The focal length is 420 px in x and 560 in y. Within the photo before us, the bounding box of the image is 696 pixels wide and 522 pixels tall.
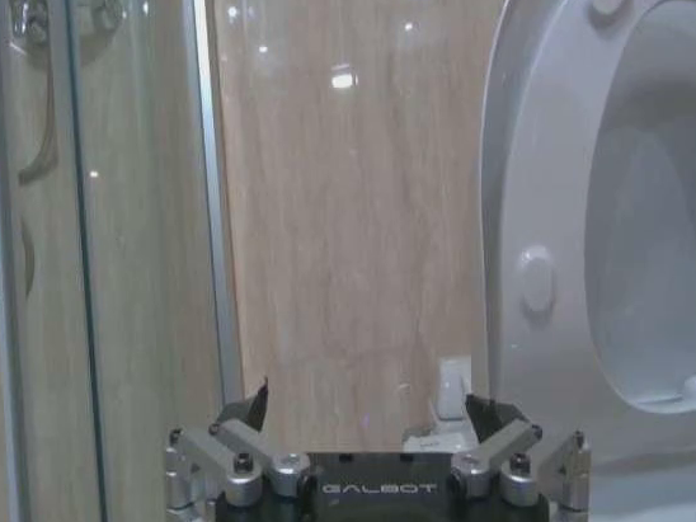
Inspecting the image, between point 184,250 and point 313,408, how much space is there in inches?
12.35

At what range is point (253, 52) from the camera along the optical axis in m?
0.871

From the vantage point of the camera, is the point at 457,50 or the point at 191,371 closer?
the point at 191,371

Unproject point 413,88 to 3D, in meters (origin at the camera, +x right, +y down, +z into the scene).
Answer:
(0.129, -0.259, 0.830)

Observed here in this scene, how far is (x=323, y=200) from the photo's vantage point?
820mm

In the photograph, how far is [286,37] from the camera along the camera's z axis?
0.869m

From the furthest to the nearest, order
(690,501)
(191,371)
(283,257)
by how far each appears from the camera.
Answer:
(283,257) > (191,371) > (690,501)

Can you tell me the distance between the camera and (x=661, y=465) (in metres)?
0.456

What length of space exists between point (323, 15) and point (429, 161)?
12.73 inches

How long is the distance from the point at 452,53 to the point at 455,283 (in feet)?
1.136

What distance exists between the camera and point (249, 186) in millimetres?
832

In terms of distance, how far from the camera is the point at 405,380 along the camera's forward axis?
77.0 centimetres

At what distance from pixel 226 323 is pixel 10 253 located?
1.377ft

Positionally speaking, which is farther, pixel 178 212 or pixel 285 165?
pixel 285 165

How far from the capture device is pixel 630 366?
19.42 inches

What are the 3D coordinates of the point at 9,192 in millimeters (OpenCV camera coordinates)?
(-300, -45, 367)

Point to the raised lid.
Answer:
(539, 247)

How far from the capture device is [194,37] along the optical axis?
82.8 cm
